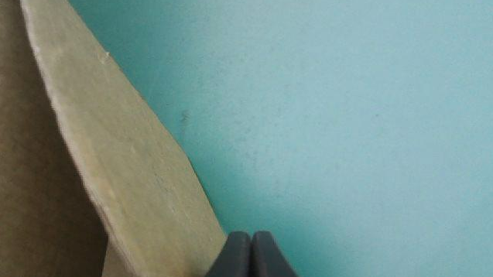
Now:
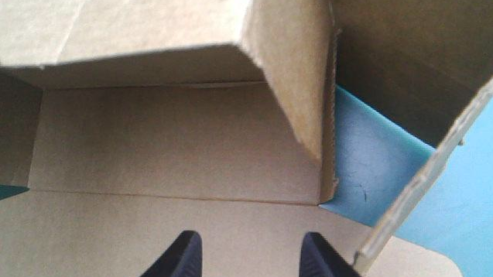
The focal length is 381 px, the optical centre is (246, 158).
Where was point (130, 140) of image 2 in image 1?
out of view
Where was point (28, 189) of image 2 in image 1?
out of view
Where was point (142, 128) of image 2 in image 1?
out of view
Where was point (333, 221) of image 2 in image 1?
out of view
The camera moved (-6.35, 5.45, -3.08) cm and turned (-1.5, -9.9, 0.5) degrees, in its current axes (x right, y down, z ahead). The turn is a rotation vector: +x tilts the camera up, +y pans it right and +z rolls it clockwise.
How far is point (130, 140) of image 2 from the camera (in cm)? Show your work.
In image 1: out of view, so can't triangulate
Depth by eye: about 35.3 cm
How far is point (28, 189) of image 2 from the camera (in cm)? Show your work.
In image 1: out of view, so can't triangulate
Depth by eye: about 37.5 cm
